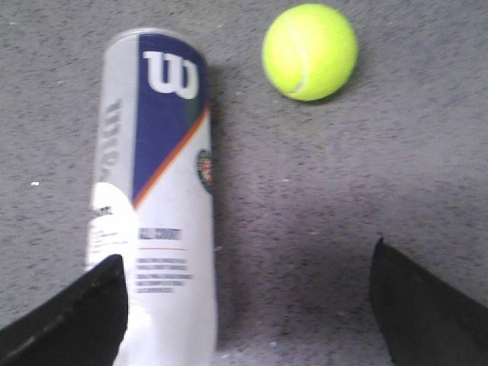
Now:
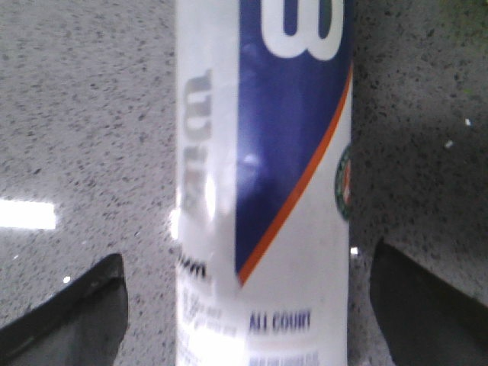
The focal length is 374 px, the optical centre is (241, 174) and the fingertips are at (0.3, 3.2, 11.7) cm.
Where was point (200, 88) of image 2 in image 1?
[114, 108]
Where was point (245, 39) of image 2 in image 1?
[140, 82]
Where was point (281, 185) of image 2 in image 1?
[160, 154]
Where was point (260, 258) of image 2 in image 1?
[147, 195]
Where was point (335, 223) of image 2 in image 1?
[197, 184]
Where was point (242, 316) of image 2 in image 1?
[134, 230]
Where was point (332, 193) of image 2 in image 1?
[194, 166]
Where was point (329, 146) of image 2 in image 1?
[190, 140]
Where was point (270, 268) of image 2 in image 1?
[153, 201]
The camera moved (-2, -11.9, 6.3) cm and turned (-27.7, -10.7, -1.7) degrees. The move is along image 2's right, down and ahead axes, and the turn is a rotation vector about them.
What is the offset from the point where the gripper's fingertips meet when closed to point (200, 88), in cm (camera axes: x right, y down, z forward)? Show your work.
In image 1: (114, 108)
Lens distortion: small
Corrected for the turn = (114, 108) rotated by (27.7, 10.7, 1.7) degrees = (174, -109)
Disparity in y = -109 − 88 = -197 px
Pixels from centre = -109 − 174 = -283 px
Depth = (focal length × move down − pixels from centre × move ahead) ÷ disparity = (374 × (-11.9) − (-283) × 6.3) ÷ (-197) = (-4450.6 − (-1782.9)) ÷ (-197) = -2667.7 ÷ (-197) = 13.5 cm
Right of the camera = (x − centre x) × depth ÷ focal length = (200 − 241) × 13.5 ÷ 374 = -1.5 cm
Down from the camera = (y − centre y) × depth ÷ focal length = (88 − 174) × 13.5 ÷ 374 = -3.1 cm
Offset = (right, down, depth) − fingertips = (-1.5, -3.1, 13.5) − (0.3, 3.2, 11.7) = (-1.8, -6.3, 1.8) cm
If I closed now, would that point be between the fingertips? no
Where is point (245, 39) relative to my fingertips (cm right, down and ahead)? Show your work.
In image 1: (140, 82)
Lens distortion: small
Corrected for the turn = (140, 82) rotated by (27.7, 10.7, 1.7) degrees = (202, -151)
Disparity in y = -151 − 39 = -190 px
Pixels from centre = -151 − 174 = -325 px
Depth = (focal length × move down − pixels from centre × move ahead) ÷ disparity = (374 × (-11.9) − (-325) × 6.3) ÷ (-190) = (-4450.6 − (-2047.5)) ÷ (-190) = -2403.1 ÷ (-190) = 12.6 cm
Right of the camera = (x − centre x) × depth ÷ focal length = (245 − 241) × 12.6 ÷ 374 = 0.1 cm
Down from the camera = (y − centre y) × depth ÷ focal length = (39 − 174) × 12.6 ÷ 374 = -4.5 cm
Offset = (right, down, depth) − fingertips = (0.1, -4.5, 12.6) − (0.3, 3.2, 11.7) = (-0.2, -7.7, 0.9) cm
If I closed now, would that point be between the fingertips? no
